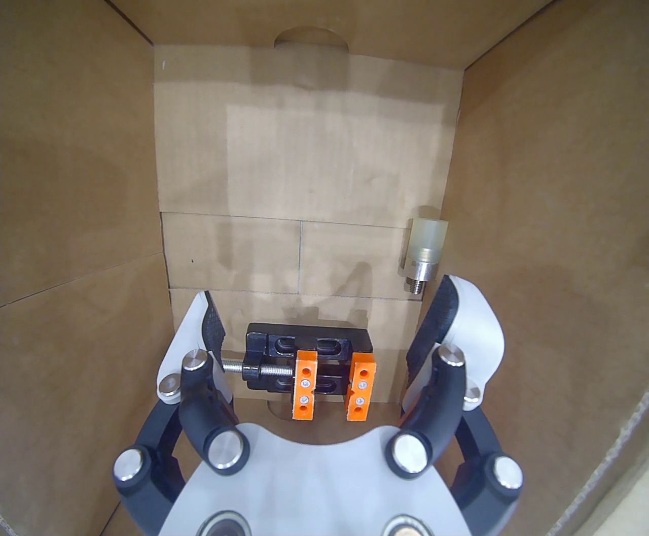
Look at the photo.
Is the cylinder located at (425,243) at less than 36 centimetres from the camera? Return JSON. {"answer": true}
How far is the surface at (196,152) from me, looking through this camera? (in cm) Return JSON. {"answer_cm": 17.7}
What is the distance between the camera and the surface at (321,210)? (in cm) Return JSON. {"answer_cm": 19.4}
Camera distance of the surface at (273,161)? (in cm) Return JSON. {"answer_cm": 18.2}
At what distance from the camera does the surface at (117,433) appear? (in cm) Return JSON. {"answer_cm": 15.2}
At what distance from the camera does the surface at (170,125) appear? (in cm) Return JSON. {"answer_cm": 17.0}
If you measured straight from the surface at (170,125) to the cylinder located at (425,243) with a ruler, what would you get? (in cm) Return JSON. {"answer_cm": 20.6}
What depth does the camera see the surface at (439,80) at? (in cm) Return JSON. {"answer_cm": 16.8}
